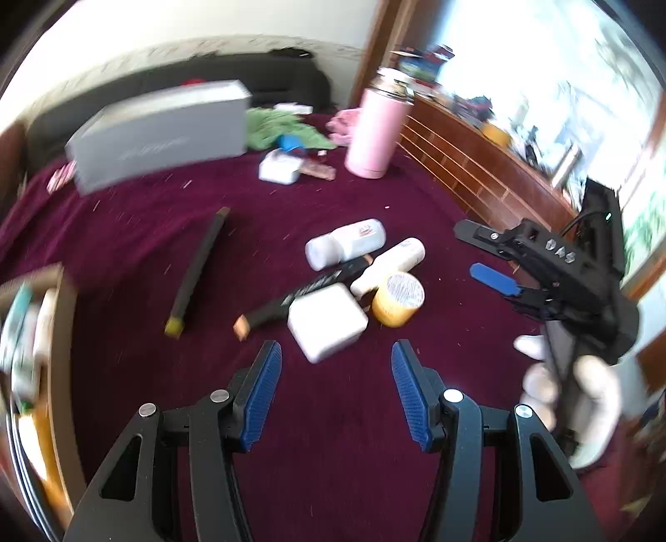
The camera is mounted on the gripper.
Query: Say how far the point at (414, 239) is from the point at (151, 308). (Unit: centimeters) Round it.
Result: 27
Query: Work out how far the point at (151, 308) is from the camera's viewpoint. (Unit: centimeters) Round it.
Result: 18
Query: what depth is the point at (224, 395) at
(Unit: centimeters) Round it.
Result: 7
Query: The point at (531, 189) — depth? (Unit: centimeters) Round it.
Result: 60
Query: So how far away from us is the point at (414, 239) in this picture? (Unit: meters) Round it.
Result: 0.26
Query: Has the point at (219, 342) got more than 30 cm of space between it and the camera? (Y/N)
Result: N
